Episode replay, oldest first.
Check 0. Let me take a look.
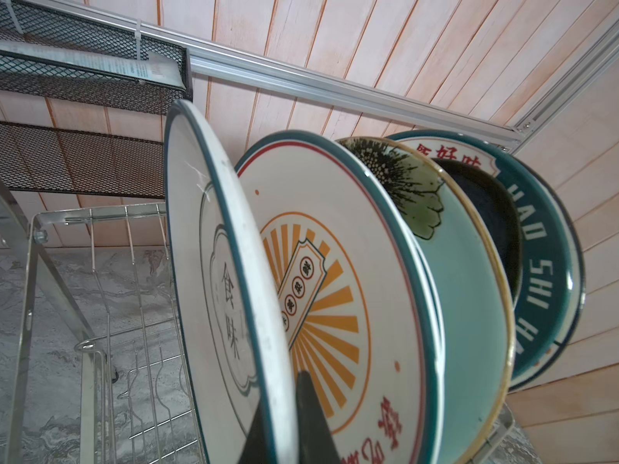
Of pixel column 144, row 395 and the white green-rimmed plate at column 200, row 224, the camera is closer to the white green-rimmed plate at column 200, row 224.
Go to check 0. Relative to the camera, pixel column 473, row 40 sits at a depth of 0.487 m.
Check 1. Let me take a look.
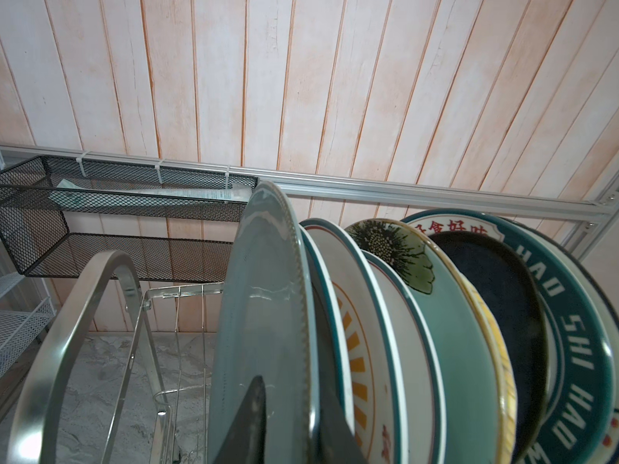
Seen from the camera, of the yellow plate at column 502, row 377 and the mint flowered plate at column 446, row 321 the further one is the mint flowered plate.
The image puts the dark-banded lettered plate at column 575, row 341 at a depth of 0.169 m.
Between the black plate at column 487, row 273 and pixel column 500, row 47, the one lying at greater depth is pixel column 500, row 47.
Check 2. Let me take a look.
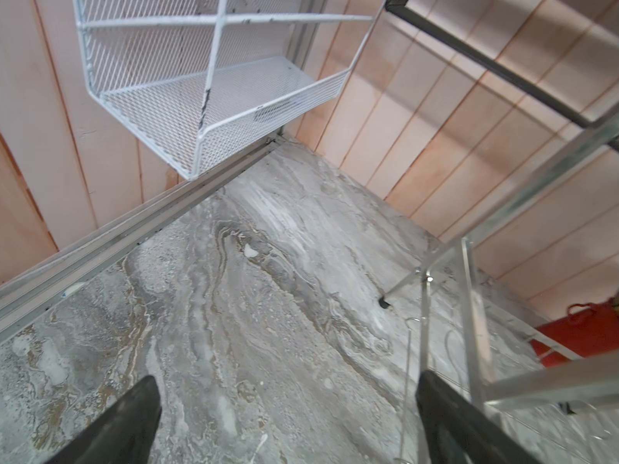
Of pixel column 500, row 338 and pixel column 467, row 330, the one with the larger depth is pixel column 500, row 338.
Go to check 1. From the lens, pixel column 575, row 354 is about 0.168 m away.
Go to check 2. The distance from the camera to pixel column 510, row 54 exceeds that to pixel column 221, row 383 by 0.169 m.
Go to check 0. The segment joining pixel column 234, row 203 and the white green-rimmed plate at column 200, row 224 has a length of 0.100 m.
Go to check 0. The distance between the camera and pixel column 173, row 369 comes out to 0.417 m.
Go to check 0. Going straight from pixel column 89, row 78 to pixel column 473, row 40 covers 0.577 m.
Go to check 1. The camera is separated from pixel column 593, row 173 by 0.594 m.
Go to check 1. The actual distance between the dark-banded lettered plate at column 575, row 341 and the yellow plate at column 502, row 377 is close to 0.085 m.
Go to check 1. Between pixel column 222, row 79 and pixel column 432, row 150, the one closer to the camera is pixel column 222, row 79.
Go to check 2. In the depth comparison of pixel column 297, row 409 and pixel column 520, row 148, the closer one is pixel column 297, row 409.
